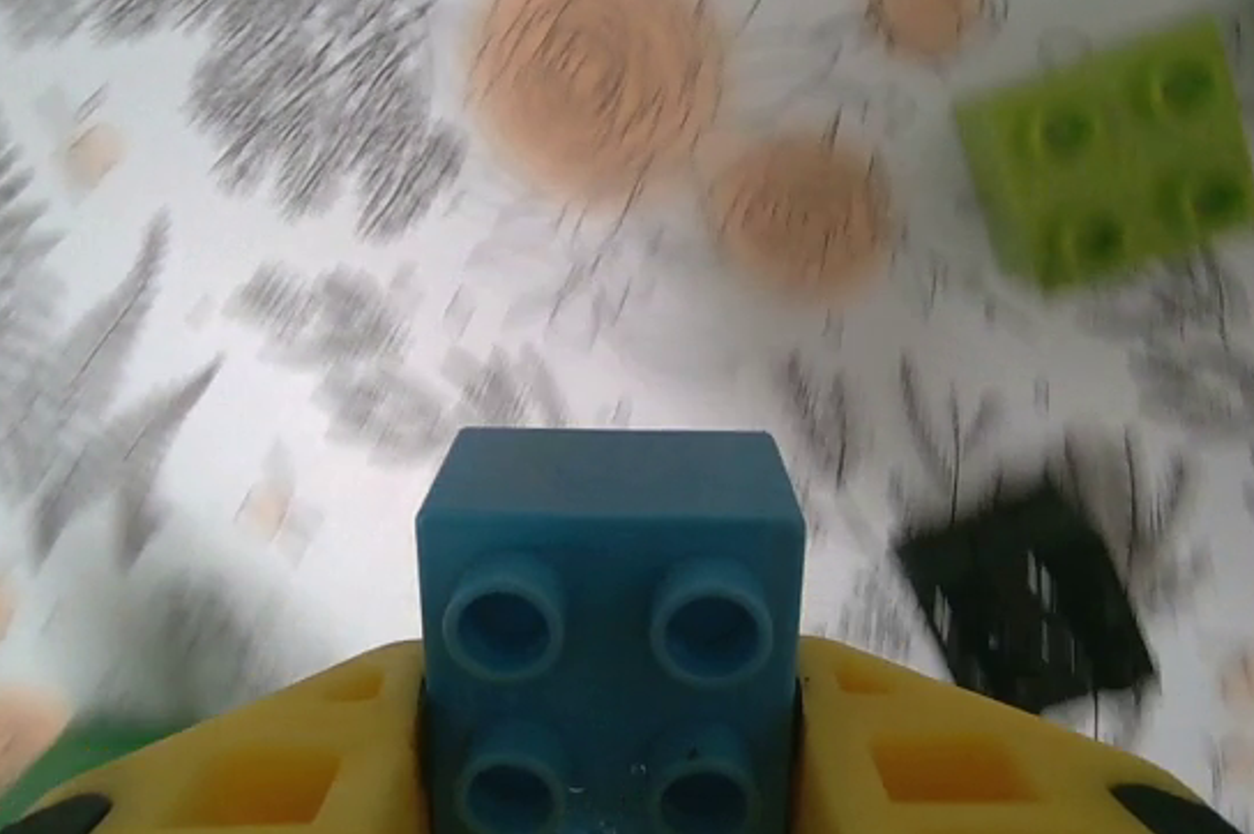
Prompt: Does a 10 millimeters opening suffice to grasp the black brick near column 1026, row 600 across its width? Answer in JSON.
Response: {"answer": false}

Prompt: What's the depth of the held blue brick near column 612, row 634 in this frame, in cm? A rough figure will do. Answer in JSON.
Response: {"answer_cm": 7}

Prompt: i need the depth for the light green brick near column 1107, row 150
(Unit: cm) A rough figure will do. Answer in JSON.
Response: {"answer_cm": 13}

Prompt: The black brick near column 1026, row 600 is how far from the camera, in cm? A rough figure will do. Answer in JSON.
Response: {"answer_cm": 14}

